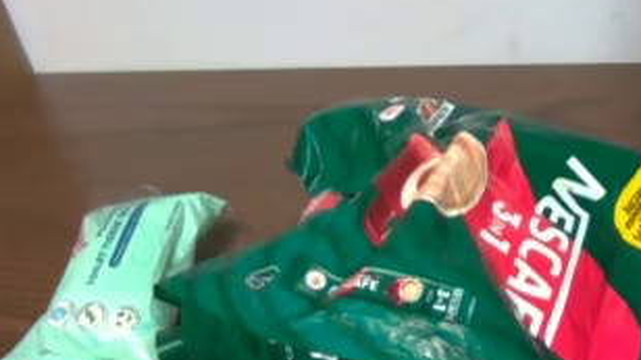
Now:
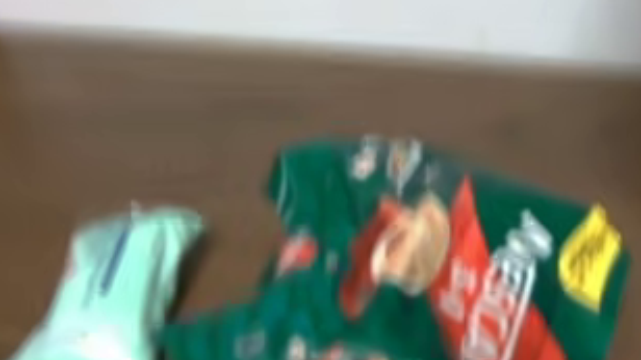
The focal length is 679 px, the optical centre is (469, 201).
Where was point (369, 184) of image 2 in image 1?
[397, 122]
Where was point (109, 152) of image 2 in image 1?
[135, 164]
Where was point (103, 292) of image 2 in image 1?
[111, 265]
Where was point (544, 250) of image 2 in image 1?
[596, 193]
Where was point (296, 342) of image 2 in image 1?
[316, 270]
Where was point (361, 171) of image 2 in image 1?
[388, 113]
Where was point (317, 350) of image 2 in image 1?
[339, 275]
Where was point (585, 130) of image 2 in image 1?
[630, 114]
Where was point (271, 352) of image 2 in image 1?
[287, 279]
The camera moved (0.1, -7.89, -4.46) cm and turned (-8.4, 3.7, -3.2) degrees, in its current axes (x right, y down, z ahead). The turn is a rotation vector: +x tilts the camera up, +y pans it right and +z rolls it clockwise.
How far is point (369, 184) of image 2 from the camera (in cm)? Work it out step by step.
Same point in image 1: (397, 122)
Lens distortion: small
With the camera's turn undone = (397, 122) rotated by (8.4, -3.7, 3.2) degrees = (357, 12)
Shift in y = 12 − 184 = -172 px
Pixels from centre = 12 − 201 = -189 px
Depth = (focal length × move down − pixels from centre × move ahead) ÷ shift = (679 × (-7.89) − (-189) × (-4.46)) ÷ (-172) = (-5357.31 − 842.94) ÷ (-172) = -6200.25 ÷ (-172) = 36.0 cm
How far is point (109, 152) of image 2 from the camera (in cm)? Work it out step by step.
Same point in image 1: (135, 164)
Lens distortion: small
With the camera's turn undone = (135, 164) rotated by (8.4, -3.7, 3.2) degrees = (76, 38)
Shift in y = 38 − 152 = -114 px
Pixels from centre = 38 − 201 = -163 px
Depth = (focal length × move down − pixels from centre × move ahead) ÷ shift = (679 × (-7.89) − (-163) × (-4.46)) ÷ (-114) = (-5357.31 − 726.98) ÷ (-114) = -6084.29 ÷ (-114) = 53.4 cm
